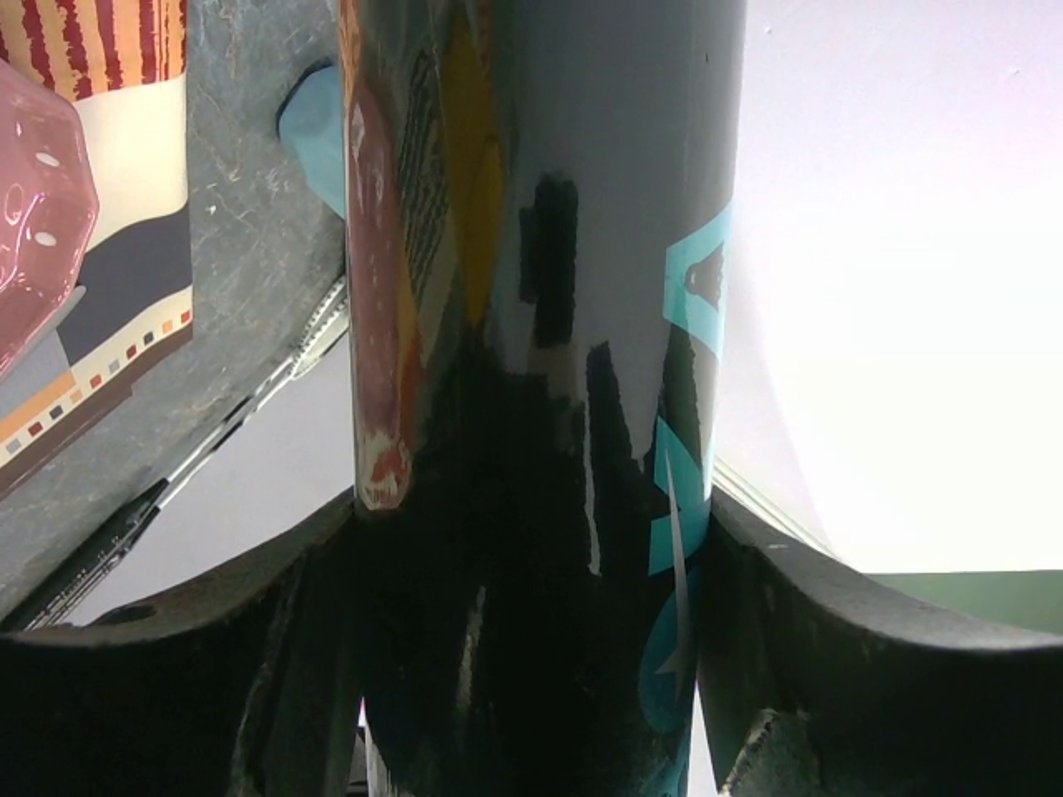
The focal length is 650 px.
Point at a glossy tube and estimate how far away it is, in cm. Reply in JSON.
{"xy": [540, 145], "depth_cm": 8.4}
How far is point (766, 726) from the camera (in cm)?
8.7
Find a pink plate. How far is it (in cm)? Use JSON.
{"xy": [50, 206], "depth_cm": 24.4}
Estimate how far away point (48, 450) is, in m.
0.418
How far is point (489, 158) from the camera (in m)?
0.085
